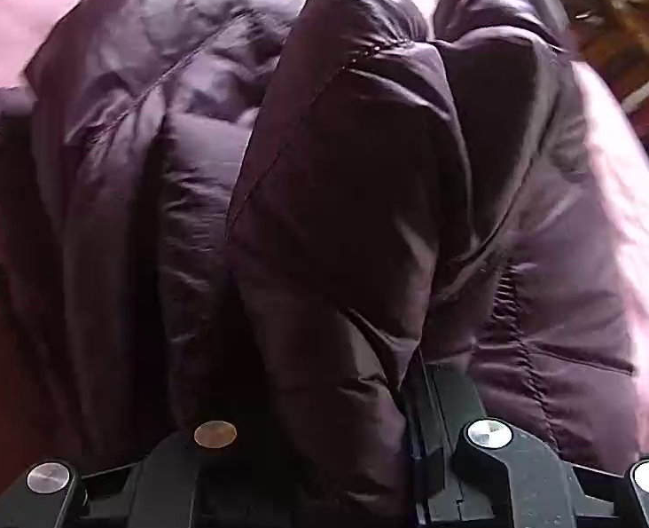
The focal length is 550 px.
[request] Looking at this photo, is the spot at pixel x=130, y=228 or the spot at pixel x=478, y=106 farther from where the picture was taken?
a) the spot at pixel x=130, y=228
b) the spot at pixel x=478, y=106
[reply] a
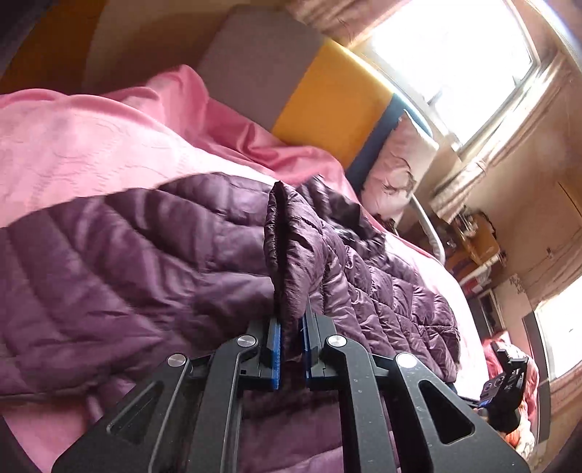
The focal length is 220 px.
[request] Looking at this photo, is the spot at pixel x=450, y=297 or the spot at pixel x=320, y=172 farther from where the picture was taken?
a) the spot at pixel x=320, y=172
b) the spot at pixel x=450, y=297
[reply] a
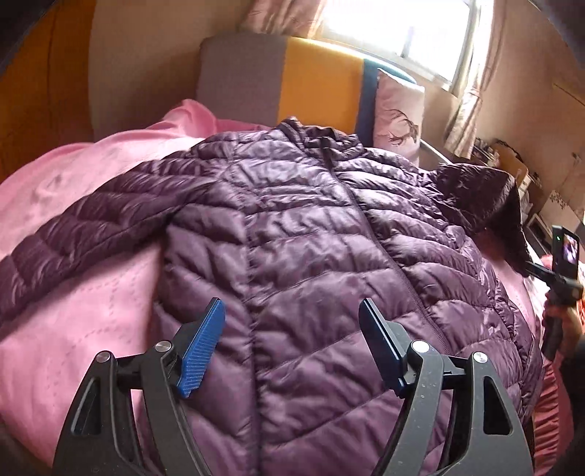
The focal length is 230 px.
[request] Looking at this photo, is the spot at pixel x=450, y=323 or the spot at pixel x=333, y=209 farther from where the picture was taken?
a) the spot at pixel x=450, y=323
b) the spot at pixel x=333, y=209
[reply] b
